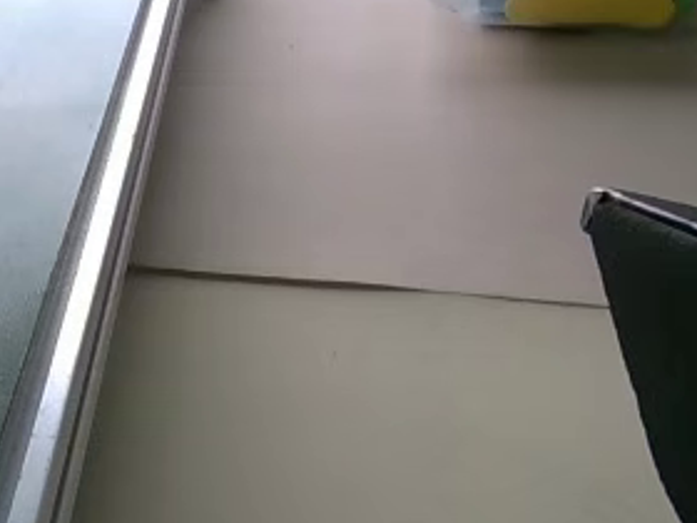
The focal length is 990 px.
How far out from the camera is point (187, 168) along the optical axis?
37.1cm

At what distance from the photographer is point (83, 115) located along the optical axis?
263 millimetres

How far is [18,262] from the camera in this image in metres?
0.21

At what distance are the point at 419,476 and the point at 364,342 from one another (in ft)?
0.17

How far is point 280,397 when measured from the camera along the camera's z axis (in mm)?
280

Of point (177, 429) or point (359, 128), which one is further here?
point (359, 128)

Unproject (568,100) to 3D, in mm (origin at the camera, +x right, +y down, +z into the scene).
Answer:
(87, -65, 409)

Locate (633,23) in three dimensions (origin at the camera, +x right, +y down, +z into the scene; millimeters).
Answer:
(121, -103, 438)

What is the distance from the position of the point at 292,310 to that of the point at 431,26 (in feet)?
0.68

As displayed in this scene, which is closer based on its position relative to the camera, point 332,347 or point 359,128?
point 332,347

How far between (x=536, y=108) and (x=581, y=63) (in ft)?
0.14

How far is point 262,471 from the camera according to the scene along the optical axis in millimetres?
258

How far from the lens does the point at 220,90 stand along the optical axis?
42.2cm

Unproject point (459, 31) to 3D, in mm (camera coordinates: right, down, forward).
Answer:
(50, -107, 459)

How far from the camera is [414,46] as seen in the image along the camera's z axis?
0.45 metres

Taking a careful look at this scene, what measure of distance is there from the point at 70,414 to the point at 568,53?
31.5 cm

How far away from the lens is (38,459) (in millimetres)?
178

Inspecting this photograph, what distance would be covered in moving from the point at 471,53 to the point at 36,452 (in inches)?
12.30

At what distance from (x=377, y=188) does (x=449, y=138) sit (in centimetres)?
4.5

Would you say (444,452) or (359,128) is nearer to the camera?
(444,452)

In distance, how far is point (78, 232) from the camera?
228mm
